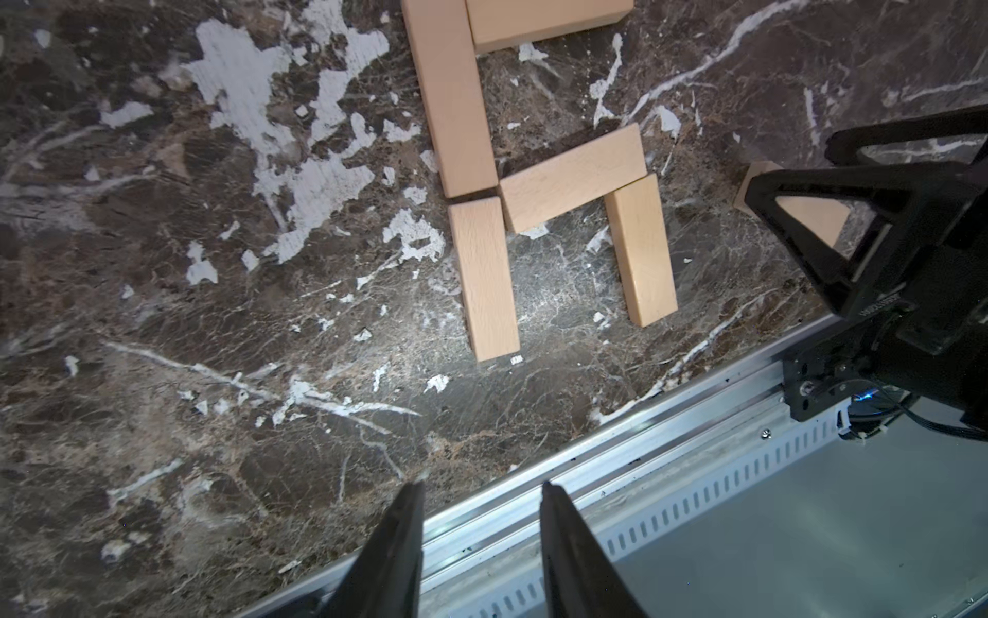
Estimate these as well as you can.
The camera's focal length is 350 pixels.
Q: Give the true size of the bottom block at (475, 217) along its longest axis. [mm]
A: 87
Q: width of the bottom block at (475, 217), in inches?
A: 1
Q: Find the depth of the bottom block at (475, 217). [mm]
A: 191
